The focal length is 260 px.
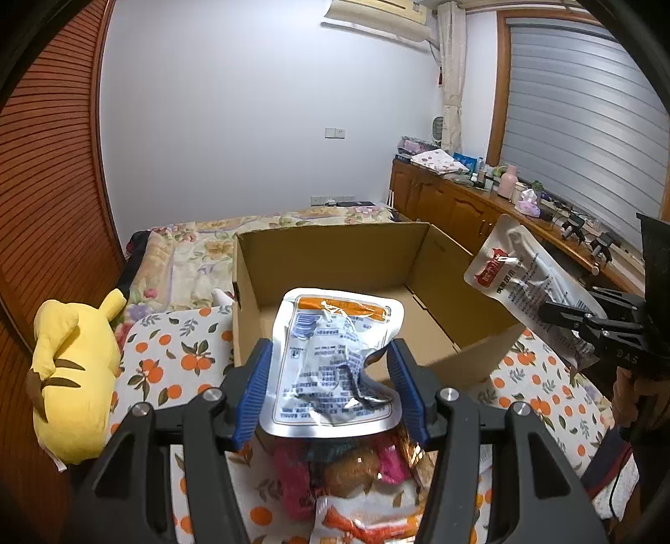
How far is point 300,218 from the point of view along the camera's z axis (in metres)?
1.374

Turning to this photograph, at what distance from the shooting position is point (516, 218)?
3.775 ft

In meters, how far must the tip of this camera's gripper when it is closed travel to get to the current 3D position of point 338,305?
0.021

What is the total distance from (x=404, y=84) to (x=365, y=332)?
2469 millimetres

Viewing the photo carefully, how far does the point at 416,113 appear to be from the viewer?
1947 millimetres

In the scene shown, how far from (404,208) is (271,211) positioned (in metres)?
1.158

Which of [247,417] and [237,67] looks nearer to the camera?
[247,417]

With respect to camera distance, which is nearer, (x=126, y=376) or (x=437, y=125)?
(x=126, y=376)

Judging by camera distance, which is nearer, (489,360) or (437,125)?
(489,360)

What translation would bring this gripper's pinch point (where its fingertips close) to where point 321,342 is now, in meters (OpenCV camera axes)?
(-0.005, -0.004, -0.011)

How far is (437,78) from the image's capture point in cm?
176.2

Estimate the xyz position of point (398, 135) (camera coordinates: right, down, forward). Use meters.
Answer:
(0.598, -1.302, 2.044)

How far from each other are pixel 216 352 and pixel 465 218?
1688 millimetres

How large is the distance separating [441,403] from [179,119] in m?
2.106

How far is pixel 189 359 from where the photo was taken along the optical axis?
28.8 cm

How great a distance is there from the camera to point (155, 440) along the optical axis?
5.2 centimetres

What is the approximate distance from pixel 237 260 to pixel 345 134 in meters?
2.025

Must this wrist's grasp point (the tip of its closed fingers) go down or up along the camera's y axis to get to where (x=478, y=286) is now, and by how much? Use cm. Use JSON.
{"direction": "up", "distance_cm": 2.7}

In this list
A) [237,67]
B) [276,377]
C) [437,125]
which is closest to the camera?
[276,377]

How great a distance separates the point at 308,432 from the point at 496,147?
2.191 m

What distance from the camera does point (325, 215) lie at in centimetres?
142.0

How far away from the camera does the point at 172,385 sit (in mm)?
252

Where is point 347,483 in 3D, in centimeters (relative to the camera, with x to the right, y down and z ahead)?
(1.2, 17.8, 17.1)

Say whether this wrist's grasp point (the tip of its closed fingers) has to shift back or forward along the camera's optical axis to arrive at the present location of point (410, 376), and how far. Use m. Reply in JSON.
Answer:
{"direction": "back", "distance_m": 0.044}

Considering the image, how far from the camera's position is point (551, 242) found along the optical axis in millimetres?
960

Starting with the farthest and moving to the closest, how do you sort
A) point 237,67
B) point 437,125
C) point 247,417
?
point 437,125 → point 237,67 → point 247,417

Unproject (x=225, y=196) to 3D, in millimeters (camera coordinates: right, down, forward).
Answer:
(-864, -656, 1865)
